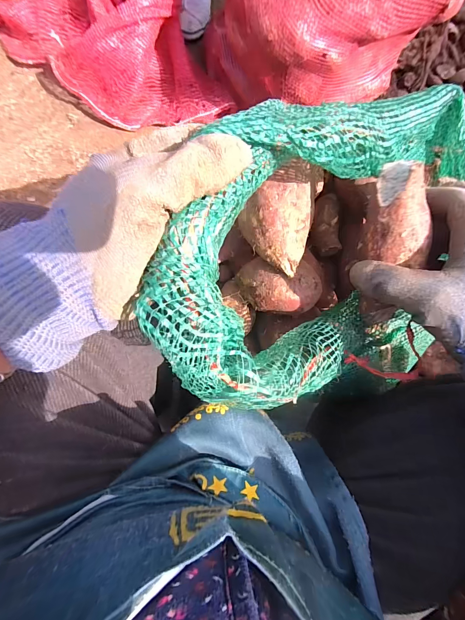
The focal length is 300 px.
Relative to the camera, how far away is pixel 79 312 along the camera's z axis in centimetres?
16.4

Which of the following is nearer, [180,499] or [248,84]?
[180,499]

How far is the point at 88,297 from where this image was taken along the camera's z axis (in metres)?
0.159

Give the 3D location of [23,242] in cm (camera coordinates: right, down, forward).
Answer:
(-9.4, -3.1, 14.6)

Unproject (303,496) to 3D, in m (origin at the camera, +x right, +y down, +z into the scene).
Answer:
(0.070, 0.179, 0.276)

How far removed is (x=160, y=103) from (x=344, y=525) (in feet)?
2.676

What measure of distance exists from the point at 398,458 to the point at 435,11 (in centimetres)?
59.6

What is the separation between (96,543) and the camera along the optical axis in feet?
0.574

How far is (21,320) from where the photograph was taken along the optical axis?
152mm

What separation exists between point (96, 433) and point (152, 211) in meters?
0.203

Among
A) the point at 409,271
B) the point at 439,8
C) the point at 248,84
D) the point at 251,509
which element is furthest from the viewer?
the point at 248,84

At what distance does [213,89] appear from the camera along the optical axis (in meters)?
0.648

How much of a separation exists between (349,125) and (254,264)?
0.143 m

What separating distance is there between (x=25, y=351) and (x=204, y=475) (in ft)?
0.644

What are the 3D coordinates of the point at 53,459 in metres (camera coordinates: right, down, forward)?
(-0.141, 0.120, 0.249)

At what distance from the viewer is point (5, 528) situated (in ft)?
0.844

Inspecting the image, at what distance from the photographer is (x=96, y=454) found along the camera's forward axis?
0.264 meters

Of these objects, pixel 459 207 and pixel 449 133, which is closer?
pixel 459 207

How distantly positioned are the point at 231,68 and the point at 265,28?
0.175 metres

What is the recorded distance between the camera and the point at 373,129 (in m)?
0.196

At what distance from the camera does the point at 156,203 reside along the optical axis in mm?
140

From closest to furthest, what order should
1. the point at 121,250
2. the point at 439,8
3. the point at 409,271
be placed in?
the point at 121,250
the point at 409,271
the point at 439,8

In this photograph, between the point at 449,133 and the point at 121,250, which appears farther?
the point at 449,133
